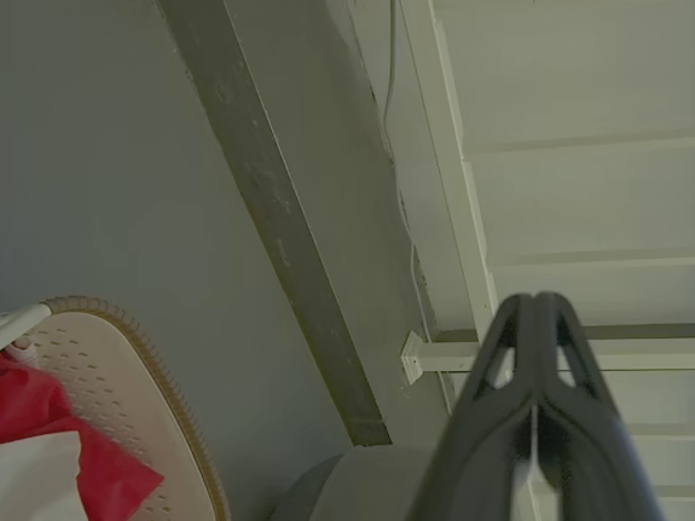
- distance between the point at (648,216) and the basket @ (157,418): 887 mm
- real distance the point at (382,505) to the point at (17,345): 401 mm
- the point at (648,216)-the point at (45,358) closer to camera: the point at (45,358)
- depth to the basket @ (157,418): 508 mm
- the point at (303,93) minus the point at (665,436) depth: -166 mm
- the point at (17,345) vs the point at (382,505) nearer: the point at (17,345)
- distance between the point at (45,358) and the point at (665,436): 976 mm
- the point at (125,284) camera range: 652 mm
